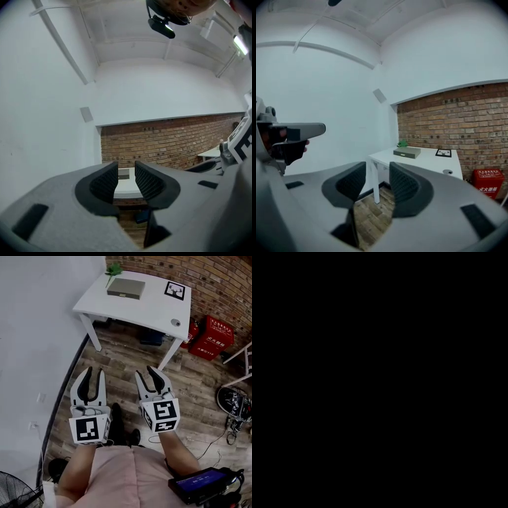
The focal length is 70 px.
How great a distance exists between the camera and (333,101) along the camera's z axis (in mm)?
720

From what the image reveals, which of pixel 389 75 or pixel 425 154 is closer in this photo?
pixel 425 154

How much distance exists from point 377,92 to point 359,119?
1.703 ft

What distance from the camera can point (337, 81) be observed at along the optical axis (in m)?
0.745

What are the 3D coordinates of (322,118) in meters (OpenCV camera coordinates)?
(-0.613, -0.078, 0.635)

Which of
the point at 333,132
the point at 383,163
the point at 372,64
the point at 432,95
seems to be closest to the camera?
the point at 383,163

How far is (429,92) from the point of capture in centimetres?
73.6

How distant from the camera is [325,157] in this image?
0.620m

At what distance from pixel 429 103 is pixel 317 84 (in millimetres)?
1367

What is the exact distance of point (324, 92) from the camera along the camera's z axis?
2.129 ft

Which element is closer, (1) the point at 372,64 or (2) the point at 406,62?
(2) the point at 406,62

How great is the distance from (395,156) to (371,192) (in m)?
0.814

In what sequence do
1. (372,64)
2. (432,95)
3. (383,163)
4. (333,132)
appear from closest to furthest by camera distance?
(383,163), (333,132), (432,95), (372,64)

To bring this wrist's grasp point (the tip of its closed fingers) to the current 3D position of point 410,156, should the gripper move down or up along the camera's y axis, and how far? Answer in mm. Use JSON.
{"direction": "down", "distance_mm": 228}

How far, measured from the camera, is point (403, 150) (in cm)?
75.4

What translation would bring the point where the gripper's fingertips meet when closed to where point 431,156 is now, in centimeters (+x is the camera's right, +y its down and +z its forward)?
(48.1, 23.7, 49.8)

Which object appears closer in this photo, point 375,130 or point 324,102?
point 324,102

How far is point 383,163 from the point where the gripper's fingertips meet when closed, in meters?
0.577

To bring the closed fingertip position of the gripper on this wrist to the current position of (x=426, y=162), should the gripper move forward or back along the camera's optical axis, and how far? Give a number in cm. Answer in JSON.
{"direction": "forward", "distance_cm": 41.0}

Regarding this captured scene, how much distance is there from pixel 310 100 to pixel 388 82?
112.9 cm

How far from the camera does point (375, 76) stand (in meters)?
1.095

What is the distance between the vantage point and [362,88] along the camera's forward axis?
3.299 feet

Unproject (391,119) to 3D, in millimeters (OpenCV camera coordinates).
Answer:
(150, -103, 1146)

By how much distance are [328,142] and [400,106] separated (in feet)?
3.680

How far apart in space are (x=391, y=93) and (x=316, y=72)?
1064 mm

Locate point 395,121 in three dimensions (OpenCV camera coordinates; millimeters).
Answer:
(214, -76, 1203)

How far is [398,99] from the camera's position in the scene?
103.1 cm
